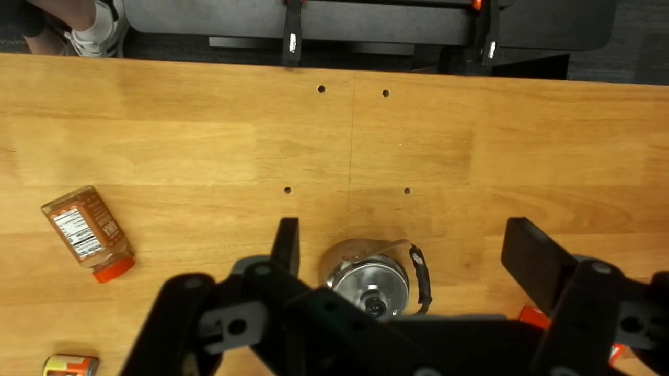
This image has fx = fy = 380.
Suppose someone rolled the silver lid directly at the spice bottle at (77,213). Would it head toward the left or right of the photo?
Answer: Left
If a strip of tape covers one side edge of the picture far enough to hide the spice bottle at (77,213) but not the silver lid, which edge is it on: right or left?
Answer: Left
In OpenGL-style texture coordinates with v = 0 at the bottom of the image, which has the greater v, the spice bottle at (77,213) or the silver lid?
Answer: The spice bottle
